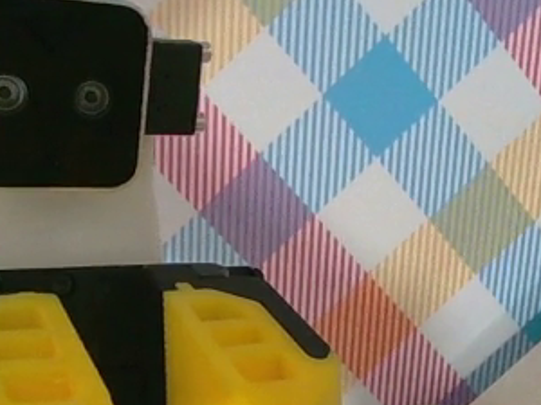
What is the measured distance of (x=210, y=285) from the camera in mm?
161

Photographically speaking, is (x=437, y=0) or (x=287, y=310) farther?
(x=437, y=0)

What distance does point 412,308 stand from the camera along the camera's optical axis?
2.560 ft

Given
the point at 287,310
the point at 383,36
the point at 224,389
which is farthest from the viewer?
the point at 383,36

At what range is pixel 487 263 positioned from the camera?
0.787 metres

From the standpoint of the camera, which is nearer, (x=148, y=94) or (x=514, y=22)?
(x=148, y=94)

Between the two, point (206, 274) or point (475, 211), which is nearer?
point (206, 274)

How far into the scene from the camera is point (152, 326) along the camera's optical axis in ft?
0.541

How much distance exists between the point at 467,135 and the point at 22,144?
66.5 cm

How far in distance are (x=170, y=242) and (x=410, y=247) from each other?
0.847 ft

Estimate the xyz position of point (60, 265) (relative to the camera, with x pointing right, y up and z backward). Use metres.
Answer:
(-0.051, -0.015, -0.170)

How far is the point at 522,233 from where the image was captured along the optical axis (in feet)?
2.591

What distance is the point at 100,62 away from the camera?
0.160 meters

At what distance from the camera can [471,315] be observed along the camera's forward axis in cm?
79.2

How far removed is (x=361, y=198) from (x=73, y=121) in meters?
0.613

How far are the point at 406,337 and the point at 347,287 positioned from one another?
9.2cm

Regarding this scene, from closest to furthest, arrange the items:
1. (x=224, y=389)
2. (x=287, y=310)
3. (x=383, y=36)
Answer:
(x=224, y=389)
(x=287, y=310)
(x=383, y=36)

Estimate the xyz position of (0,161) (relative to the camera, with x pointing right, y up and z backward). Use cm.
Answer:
(-6.0, 0.9, -15.9)

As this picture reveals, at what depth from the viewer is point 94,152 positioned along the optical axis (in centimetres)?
16.7

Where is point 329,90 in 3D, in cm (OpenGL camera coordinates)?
(5.9, 11.2, -74.2)

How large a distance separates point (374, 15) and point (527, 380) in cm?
39.8

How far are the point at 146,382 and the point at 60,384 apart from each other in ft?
0.186

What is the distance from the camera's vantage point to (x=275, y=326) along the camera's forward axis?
0.471ft
